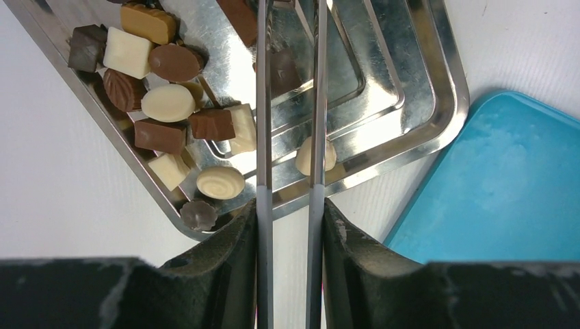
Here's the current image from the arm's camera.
To place the cream spiral disc near column 220, row 179 at the metal tray near column 399, row 95, would a person move it down or up in the picture?
up
In the photo, is the metal tray near column 399, row 95 right or left of the cream spiral disc near column 220, row 179?
right
